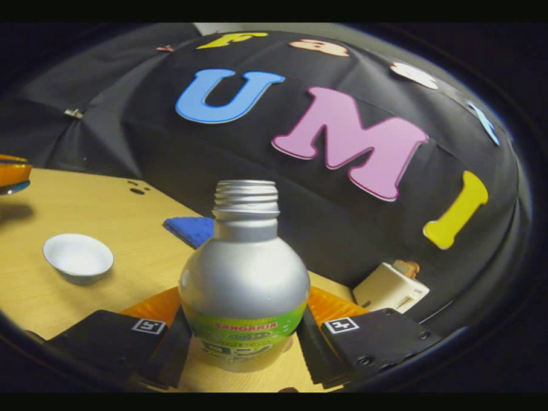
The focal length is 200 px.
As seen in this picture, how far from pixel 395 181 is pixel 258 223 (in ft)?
1.707

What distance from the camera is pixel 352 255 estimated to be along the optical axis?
1.719 feet

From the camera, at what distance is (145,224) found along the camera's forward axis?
33.0 centimetres

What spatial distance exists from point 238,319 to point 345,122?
1.780 ft

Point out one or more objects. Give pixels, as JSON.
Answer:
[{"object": "water bottle", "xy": [244, 280]}]

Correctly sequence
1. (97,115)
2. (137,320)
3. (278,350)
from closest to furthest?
(137,320) < (278,350) < (97,115)

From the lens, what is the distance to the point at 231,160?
52.2 cm

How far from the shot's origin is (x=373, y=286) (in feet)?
1.602

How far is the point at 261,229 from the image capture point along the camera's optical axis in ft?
0.287

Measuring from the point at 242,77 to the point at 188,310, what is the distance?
62.9 centimetres

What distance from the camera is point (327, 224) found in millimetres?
517

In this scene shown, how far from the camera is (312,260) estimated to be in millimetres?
555

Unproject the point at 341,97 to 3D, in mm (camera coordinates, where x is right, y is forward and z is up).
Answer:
(208, 450, 352)

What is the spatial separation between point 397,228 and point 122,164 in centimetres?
89.7

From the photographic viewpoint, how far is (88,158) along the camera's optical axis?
393 millimetres

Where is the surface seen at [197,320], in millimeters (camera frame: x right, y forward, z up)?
(-35, 73, -65)

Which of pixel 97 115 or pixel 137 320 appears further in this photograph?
pixel 97 115

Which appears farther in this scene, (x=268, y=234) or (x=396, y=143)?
(x=396, y=143)
